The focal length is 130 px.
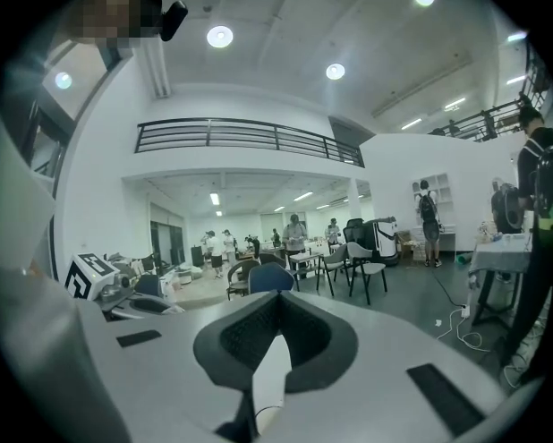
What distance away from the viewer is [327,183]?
4822 mm

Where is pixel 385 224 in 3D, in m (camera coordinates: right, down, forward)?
(2.591, 0.067, 2.697)

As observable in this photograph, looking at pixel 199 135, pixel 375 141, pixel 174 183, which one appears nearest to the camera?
pixel 199 135

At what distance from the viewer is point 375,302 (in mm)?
1513

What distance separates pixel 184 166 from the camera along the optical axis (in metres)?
2.22

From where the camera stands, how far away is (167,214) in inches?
173.29

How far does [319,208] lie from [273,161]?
5365mm

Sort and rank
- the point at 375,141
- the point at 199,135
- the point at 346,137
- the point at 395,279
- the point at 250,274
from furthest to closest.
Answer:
the point at 346,137
the point at 375,141
the point at 199,135
the point at 395,279
the point at 250,274

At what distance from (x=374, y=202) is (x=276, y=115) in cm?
423.2

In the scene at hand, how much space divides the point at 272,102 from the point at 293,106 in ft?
2.52

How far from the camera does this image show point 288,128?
3.31 meters

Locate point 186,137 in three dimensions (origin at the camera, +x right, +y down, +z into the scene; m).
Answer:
(-2.062, -1.921, 2.458)

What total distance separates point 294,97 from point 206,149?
3559 millimetres

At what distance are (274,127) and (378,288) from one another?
13.983 feet

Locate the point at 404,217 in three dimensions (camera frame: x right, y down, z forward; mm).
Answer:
(3651, -99, 2995)

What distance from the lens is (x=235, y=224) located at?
5.89m

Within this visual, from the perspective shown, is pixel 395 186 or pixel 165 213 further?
pixel 165 213

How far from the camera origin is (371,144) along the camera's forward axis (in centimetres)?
378.6

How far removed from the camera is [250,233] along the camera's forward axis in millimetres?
6036

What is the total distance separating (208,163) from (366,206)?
7527 mm

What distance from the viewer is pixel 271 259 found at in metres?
1.91

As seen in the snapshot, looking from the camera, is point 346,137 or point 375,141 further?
point 346,137

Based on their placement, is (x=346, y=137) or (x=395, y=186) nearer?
(x=395, y=186)
